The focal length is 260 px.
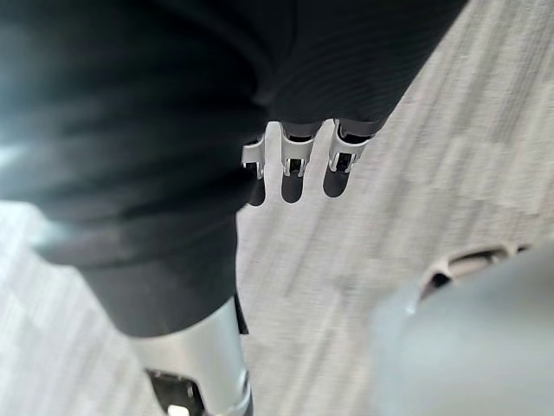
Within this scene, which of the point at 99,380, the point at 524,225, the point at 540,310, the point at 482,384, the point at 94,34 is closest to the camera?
the point at 94,34

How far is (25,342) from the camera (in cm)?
110.8

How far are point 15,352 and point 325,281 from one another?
4.719 ft

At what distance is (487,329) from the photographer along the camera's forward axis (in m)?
0.180

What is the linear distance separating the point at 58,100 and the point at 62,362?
132.4cm

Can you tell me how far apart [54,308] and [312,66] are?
1368mm

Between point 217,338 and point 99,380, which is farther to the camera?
point 99,380

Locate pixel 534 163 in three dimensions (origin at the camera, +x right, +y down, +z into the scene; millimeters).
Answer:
(492, -105, 481)

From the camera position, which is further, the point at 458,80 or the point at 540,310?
the point at 458,80

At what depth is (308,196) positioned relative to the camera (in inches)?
25.68

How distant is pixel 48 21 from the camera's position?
3.4 centimetres

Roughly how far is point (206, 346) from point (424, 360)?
0.756 ft

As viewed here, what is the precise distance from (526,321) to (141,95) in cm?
23.7

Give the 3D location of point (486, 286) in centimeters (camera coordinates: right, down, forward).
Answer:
(16.4, 5.1, 20.0)

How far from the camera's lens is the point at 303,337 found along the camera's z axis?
61.7 centimetres

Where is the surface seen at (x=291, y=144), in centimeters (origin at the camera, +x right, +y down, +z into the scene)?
(1.2, -4.3, 15.1)

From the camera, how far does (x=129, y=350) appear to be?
83.7 cm

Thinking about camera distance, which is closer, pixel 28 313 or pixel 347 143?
pixel 347 143

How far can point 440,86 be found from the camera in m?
0.561

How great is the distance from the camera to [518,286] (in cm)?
18.0

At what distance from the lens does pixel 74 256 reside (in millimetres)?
47

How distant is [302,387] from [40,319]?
44.63 inches

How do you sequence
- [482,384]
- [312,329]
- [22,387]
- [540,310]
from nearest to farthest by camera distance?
[482,384], [540,310], [312,329], [22,387]
